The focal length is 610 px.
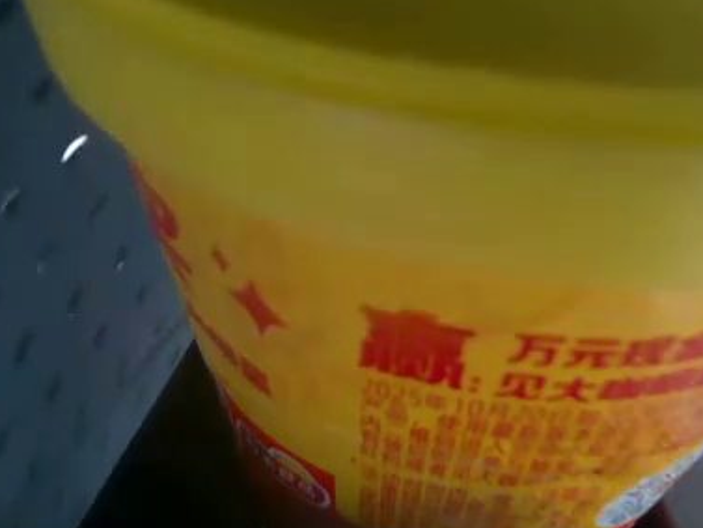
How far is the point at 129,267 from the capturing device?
23.2cm

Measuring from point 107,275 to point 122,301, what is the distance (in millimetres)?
16

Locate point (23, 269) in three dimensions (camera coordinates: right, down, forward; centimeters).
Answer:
(-10.0, 0.2, 18.7)

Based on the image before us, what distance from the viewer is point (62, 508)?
0.25 m

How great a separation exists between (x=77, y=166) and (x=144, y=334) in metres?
0.09

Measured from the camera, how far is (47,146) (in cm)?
18.0

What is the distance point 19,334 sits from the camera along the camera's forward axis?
0.20m

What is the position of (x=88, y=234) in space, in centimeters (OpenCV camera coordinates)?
(-8.8, -1.0, 20.7)

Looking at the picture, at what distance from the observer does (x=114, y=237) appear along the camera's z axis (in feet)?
0.72

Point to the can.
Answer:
(517, 325)

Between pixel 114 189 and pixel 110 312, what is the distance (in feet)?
0.16

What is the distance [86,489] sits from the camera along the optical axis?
25.7cm

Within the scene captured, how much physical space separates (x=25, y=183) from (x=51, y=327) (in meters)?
0.05

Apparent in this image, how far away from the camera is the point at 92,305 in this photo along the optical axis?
0.22m

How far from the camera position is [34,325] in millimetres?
200
